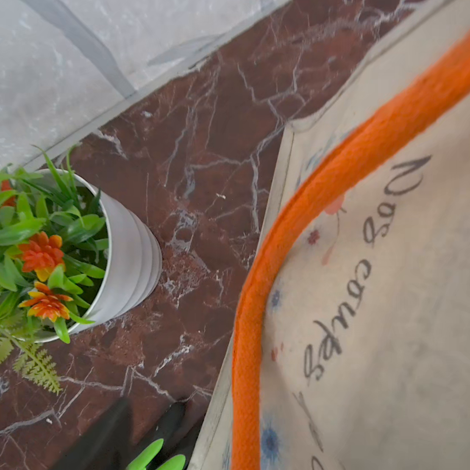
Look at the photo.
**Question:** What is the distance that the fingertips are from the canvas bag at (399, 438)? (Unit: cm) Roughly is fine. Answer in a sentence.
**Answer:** I'd put it at 5 centimetres.

